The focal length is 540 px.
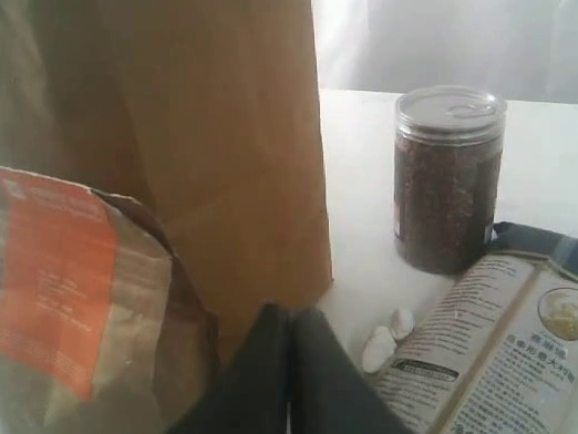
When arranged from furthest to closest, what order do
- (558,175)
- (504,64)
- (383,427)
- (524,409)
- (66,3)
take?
(504,64) > (558,175) > (524,409) > (66,3) > (383,427)

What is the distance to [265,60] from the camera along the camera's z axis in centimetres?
26.5

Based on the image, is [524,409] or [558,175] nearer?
[524,409]

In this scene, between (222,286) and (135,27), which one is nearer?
(135,27)

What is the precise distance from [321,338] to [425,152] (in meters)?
0.286

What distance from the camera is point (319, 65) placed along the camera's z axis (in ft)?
2.776

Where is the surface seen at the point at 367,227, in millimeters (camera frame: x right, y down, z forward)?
(68, 9, 474)

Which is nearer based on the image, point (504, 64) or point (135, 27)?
point (135, 27)

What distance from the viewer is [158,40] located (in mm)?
214

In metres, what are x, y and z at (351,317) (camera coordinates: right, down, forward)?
(0.043, 0.070, 0.381)

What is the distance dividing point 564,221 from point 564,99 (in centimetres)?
33.6

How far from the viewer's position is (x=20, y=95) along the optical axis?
217mm

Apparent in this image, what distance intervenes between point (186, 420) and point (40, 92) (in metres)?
0.176

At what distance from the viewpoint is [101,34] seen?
20.0 cm

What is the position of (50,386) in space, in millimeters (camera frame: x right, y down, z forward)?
(-100, 71, 233)

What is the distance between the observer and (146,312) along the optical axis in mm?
206

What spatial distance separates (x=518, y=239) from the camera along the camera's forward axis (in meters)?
0.385

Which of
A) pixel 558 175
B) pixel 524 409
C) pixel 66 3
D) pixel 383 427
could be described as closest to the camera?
pixel 383 427

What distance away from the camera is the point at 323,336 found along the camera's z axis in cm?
10.2

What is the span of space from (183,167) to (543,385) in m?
0.217

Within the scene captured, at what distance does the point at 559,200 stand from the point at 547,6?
32.0cm

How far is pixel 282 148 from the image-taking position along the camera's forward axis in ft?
0.973

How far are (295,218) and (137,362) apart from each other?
14.6 centimetres
